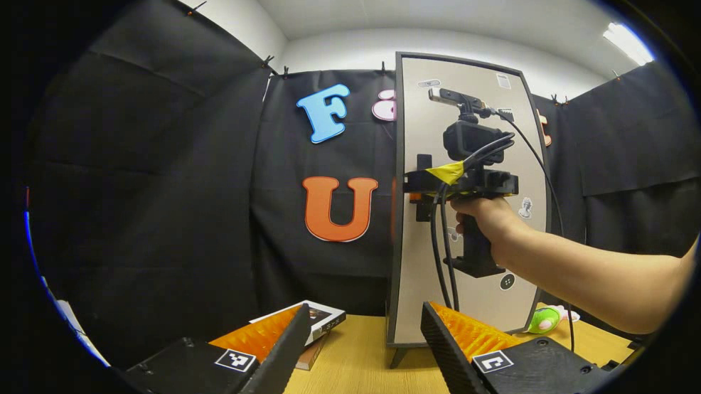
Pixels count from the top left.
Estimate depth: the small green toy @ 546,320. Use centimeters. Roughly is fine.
40
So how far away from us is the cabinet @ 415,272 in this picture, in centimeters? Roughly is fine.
42
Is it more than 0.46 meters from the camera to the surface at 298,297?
Yes
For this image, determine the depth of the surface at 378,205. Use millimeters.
885
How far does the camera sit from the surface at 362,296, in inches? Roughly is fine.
32
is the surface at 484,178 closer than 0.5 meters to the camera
Yes
